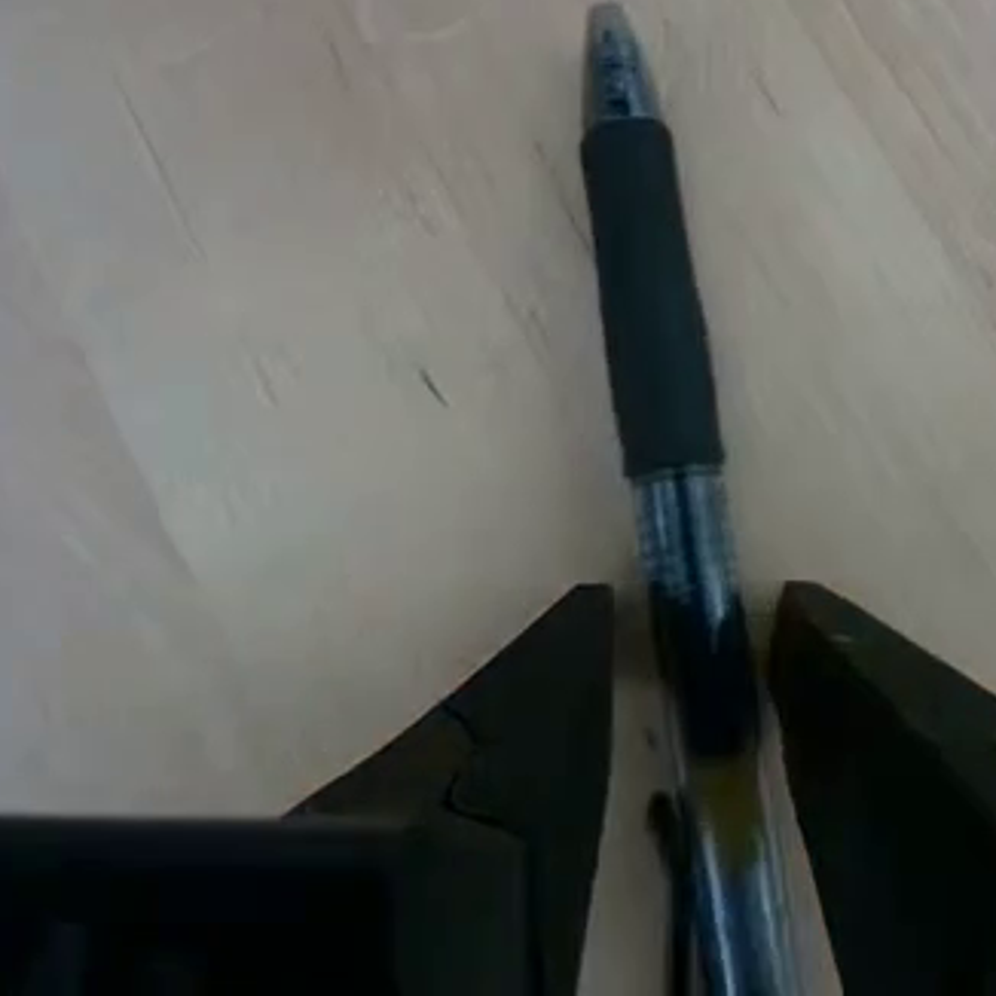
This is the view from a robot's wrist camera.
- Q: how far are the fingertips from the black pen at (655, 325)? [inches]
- approximately 1.5 in
